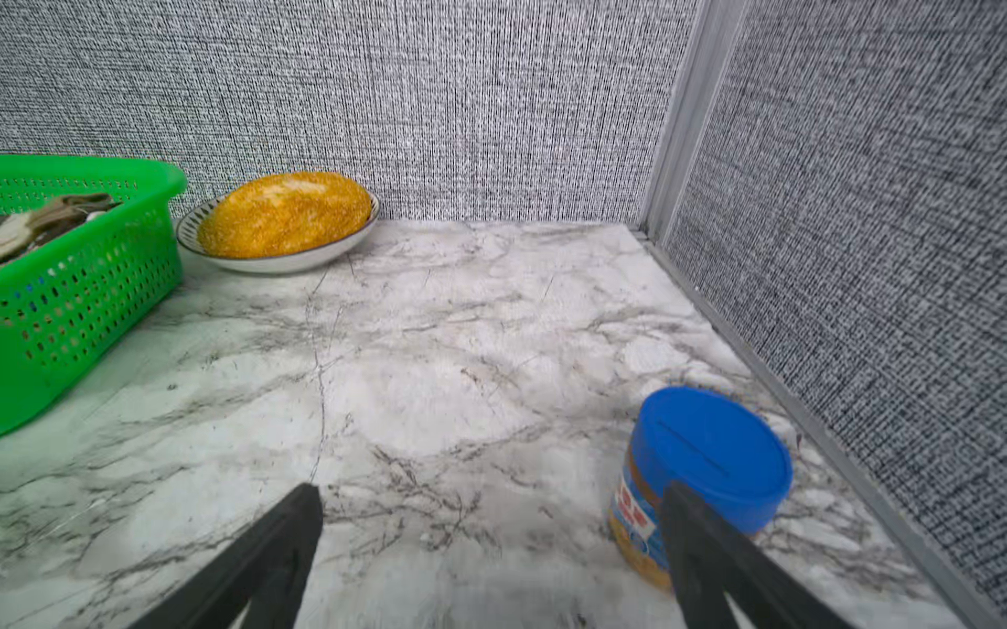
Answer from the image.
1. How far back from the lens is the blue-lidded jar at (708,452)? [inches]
6.0 in
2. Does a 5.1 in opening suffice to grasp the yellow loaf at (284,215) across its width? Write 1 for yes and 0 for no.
1
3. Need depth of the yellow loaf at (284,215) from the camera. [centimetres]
34.8 cm
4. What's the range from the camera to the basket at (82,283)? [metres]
0.244 m
